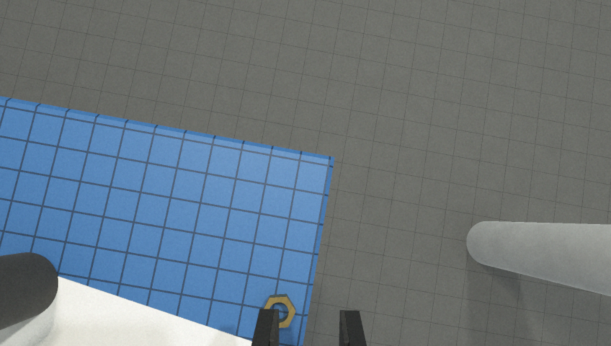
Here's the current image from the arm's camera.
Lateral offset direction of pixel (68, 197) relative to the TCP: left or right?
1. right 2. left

2

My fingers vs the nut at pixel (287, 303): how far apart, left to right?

left 0.4 in

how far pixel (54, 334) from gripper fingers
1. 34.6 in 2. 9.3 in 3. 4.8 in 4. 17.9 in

3

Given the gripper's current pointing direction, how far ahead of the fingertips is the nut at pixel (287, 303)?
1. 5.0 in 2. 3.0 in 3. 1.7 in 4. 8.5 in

3

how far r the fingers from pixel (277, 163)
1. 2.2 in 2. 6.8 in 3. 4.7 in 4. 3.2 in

4

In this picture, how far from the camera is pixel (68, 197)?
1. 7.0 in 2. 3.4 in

1

